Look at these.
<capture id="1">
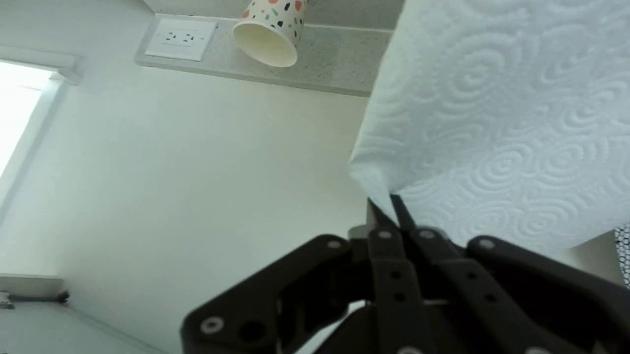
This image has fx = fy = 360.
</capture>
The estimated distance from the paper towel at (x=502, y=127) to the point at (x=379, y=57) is 43.6 cm.
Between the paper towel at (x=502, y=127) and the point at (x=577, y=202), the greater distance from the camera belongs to the point at (x=577, y=202).
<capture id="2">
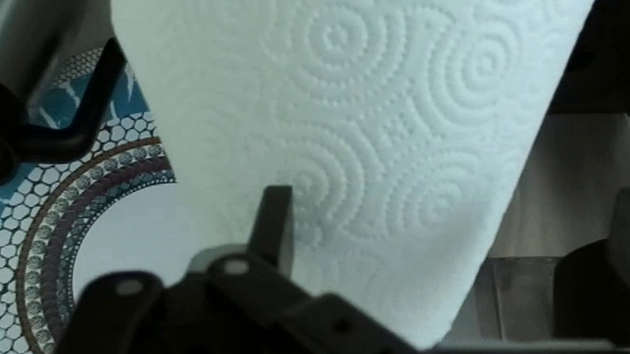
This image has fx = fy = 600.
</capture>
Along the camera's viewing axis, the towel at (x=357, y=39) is 13.9 cm out.
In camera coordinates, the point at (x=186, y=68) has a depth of 15.2 cm.
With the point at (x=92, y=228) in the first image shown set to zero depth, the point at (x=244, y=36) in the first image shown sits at -13.5 cm.
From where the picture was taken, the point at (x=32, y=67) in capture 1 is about 72.3 cm away.
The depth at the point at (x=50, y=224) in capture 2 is 53.8 cm.
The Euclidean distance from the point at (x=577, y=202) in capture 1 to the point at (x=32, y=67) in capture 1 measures 91.7 cm.
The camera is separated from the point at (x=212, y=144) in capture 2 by 16.3 cm.
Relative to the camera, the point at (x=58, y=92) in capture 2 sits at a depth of 52.5 cm.
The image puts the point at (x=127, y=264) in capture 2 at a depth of 55.9 cm.
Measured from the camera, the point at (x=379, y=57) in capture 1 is 54.7 cm away.
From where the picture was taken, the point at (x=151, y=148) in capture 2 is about 56.3 cm away.
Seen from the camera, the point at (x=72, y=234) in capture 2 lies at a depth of 54.4 cm.
